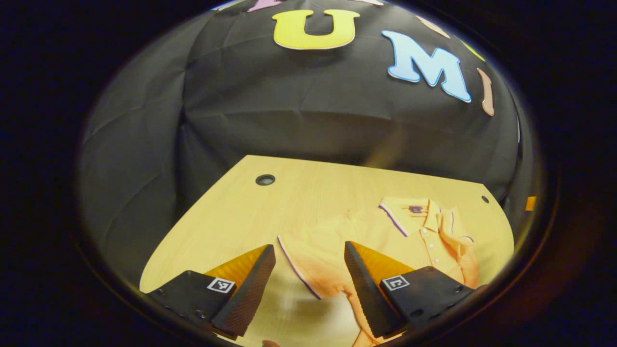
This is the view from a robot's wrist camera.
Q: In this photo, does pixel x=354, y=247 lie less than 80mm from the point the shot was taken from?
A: no
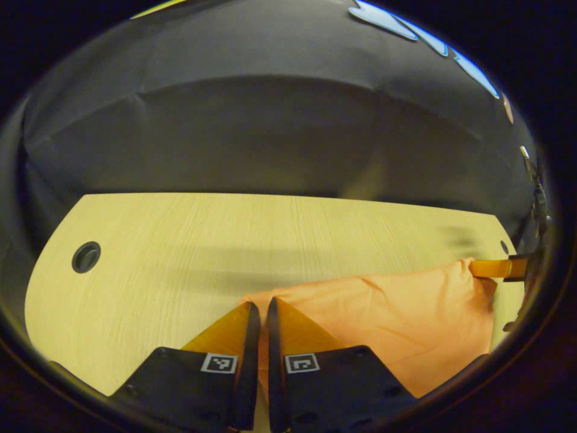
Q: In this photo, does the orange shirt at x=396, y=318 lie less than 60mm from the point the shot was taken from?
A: no
